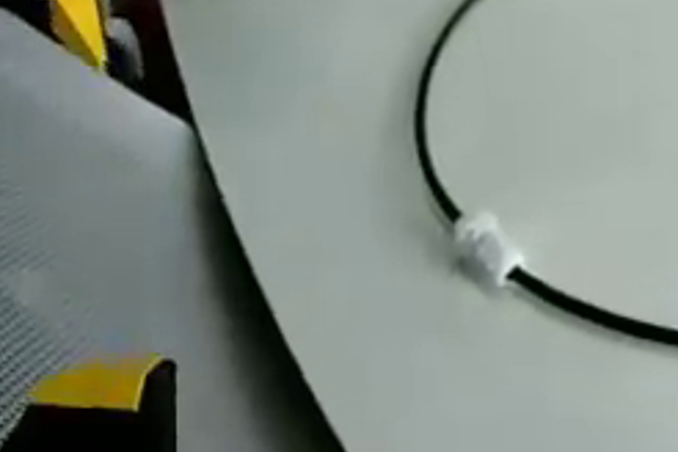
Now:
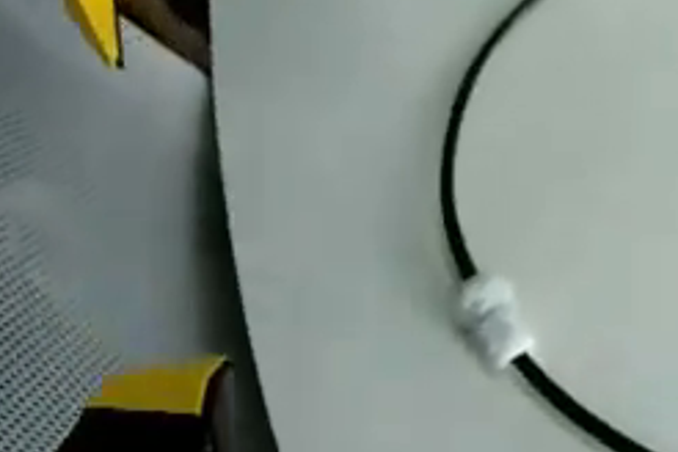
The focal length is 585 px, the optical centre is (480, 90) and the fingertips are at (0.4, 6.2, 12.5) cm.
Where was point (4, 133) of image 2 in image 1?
[17, 188]
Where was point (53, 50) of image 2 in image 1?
[49, 110]
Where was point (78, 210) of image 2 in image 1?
[95, 245]
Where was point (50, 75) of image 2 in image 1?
[50, 130]
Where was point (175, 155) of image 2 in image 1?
[172, 192]
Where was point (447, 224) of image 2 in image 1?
[430, 182]
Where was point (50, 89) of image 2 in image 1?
[52, 142]
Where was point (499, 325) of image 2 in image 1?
[491, 248]
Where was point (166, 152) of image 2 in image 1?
[164, 190]
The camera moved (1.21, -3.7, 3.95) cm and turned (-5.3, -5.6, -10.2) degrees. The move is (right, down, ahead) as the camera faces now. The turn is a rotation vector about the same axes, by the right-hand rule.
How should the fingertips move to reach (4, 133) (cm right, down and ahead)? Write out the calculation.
Same point in image 1: (17, 188)
Lens distortion: too large to triangulate
Depth by eye ≈ 19.9 cm
Right of the camera ≈ -21.5 cm
Down from the camera ≈ 1.9 cm
From the fingertips = (right, down, depth) − fingertips = (-21.5, 1.9, 19.9) − (0.4, 6.2, 12.5) = (-21.9, -4.3, 7.4) cm
Between the fingers? no
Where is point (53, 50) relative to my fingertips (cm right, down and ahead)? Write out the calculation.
Same point in image 1: (49, 110)
Lens distortion: noticeable, but triangulation still works here
With the camera's turn undone = (49, 110) rotated by (5.3, 5.6, 10.2) degrees = (136, -11)
Disparity in x = 136 − 53 = 83 px
Pixels from centre = 136 − 480 = -344 px
Depth = (focal length × move right − pixels from centre × move ahead) / disparity = (585 × 1.21 − (-344) × 3.95) / 83 = (707.85 − (-1358.8)) / 83 = 2066.65 / 83 = 24.9 cm
Right of the camera ≈ -22.6 cm
Down from the camera ≈ -2.1 cm
From the fingertips = (right, down, depth) − fingertips = (-22.6, -2.1, 24.9) − (0.4, 6.2, 12.5) = (-23.0, -8.3, 12.4) cm
Between the fingers? no
